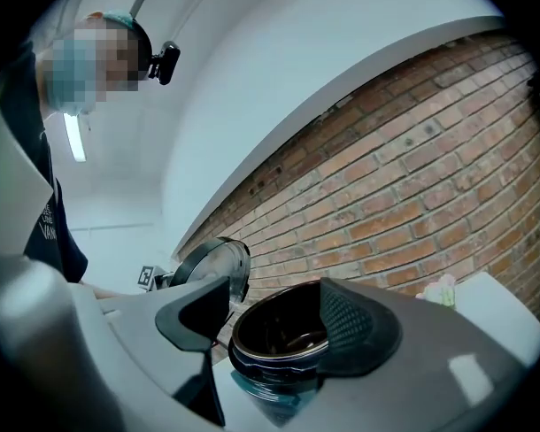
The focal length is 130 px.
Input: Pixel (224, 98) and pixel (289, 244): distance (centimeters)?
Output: Approx. 81.1 cm.
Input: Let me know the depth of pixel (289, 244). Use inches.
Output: Approx. 21.5 in.
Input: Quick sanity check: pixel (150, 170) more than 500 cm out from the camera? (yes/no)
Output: No.
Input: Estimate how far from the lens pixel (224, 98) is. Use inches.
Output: Approx. 21.7 in.
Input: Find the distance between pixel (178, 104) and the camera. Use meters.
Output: Approx. 1.231 m.
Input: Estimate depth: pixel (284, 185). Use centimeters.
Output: Approx. 54.4 cm.
